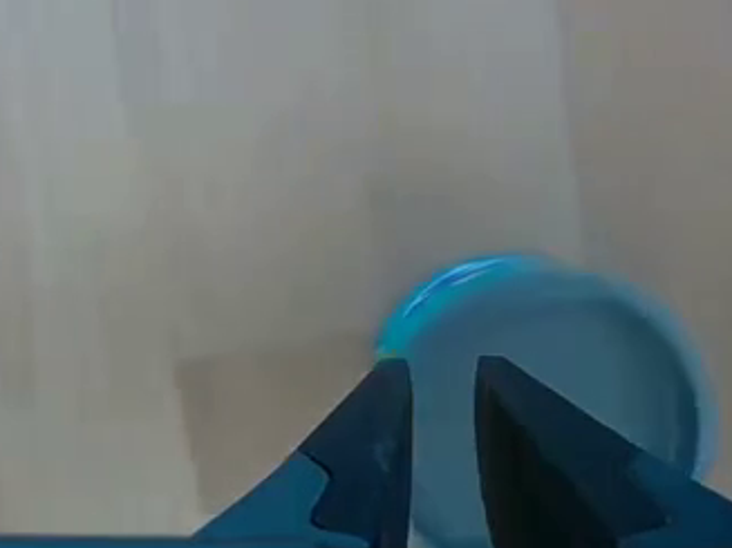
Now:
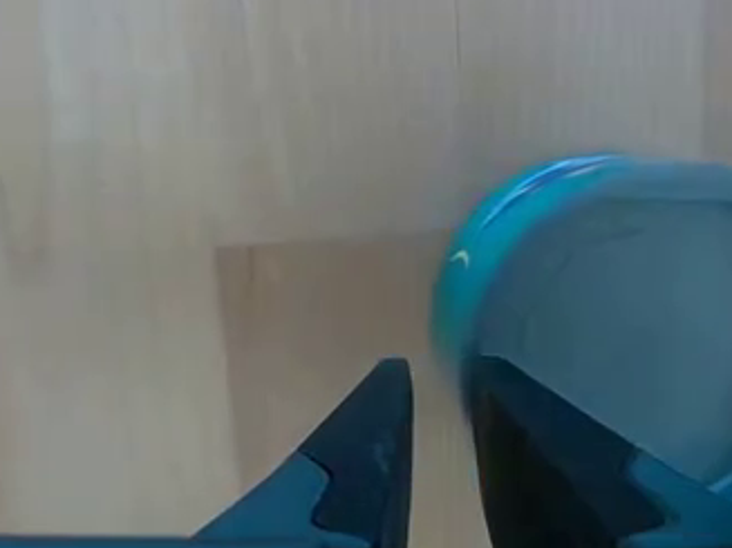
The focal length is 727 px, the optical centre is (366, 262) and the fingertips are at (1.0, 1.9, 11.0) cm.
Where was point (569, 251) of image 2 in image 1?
[471, 341]
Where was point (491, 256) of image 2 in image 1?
[404, 344]
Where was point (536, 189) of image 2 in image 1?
[437, 293]
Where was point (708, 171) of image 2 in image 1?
[583, 276]
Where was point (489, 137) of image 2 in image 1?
[398, 250]
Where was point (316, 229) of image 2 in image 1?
[258, 341]
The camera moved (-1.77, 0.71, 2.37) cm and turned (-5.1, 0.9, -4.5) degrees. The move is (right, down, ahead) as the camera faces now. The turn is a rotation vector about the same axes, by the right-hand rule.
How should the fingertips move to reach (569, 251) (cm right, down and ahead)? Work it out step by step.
In image 1: (471, 341)
Lens distortion: small
Without the rotation = (471, 341) rotated by (5.1, -0.9, 4.5) degrees = (455, 283)
Parallax in x = 455 - 569 = -114 px
Pixels from centre = 455 - 366 = 89 px
Depth = (focal length * move right - pixels from centre * move ahead) / parallax = (727 * (-1.77) - 89 * 2.37) / (-114) = (-1286.79 - 210.93) / (-114) = -1497.72 / (-114) = 13.1 cm
Right of the camera = (x - centre x) * depth / focal length = (569 - 366) * 13.1 / 727 = 3.7 cm
Down from the camera = (y - centre y) * depth / focal length = (251 - 262) * 13.1 / 727 = -0.2 cm
Offset = (right, down, depth) - fingertips = (3.7, -0.2, 13.1) - (1.0, 1.9, 11.0) = (2.7, -2.1, 2.1) cm
If I closed now, would that point be between the fingertips? no
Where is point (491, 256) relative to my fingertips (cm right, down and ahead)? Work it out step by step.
In image 1: (404, 344)
Lens distortion: small
Without the rotation = (404, 344) rotated by (5.1, -0.9, 4.5) degrees = (388, 281)
Parallax in x = 388 - 491 = -103 px
Pixels from centre = 388 - 366 = 22 px
Depth = (focal length * move right - pixels from centre * move ahead) / parallax = (727 * (-1.77) - 22 * 2.37) / (-103) = (-1286.79 - 52.14) / (-103) = -1338.93 / (-103) = 13.0 cm
Right of the camera = (x - centre x) * depth / focal length = (491 - 366) * 13.0 / 727 = 2.2 cm
Down from the camera = (y - centre y) * depth / focal length = (256 - 262) * 13.0 / 727 = -0.1 cm
Offset = (right, down, depth) - fingertips = (2.2, -0.1, 13.0) - (1.0, 1.9, 11.0) = (1.2, -2.0, 2.0) cm
If I closed now, would that point be between the fingertips? no
